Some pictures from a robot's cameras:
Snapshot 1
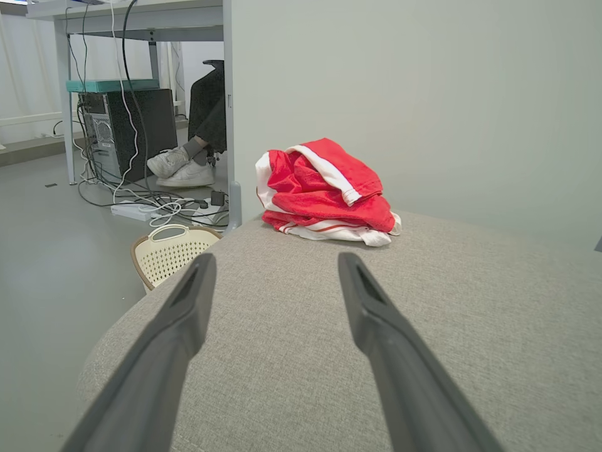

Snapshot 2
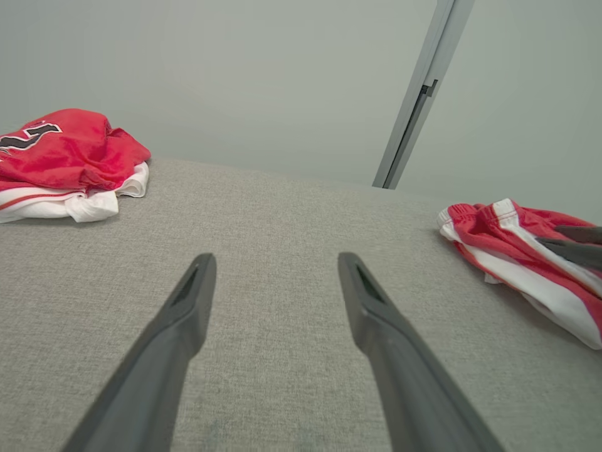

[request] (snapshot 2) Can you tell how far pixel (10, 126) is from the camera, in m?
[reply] Estimated at 0.627 m.
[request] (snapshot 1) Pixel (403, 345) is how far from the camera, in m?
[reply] About 0.071 m.
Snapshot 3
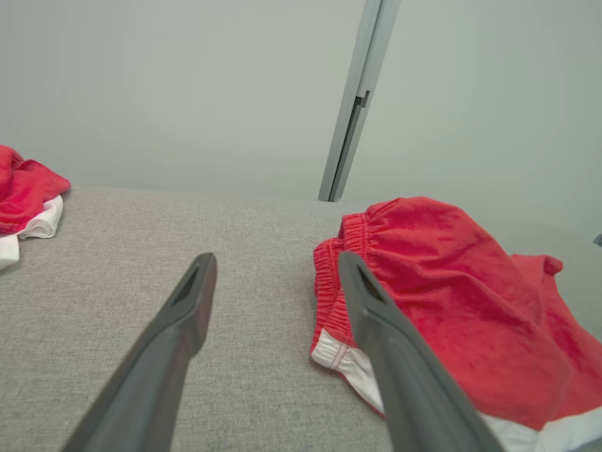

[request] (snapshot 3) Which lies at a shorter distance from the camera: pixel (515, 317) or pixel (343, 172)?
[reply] Looks like pixel (515, 317).
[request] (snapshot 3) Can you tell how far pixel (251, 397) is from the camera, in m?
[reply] 0.183 m.
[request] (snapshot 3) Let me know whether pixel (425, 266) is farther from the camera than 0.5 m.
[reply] no
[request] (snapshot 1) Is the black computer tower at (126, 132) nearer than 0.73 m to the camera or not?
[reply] no
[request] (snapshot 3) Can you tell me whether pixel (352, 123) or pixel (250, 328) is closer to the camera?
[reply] Going with pixel (250, 328).
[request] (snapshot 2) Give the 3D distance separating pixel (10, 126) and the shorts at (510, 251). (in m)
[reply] ~0.932 m
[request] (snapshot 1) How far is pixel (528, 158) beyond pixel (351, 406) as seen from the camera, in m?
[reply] Pixel (528, 158) is farther by 0.455 m.
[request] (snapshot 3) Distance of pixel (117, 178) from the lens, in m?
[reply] About 0.639 m.
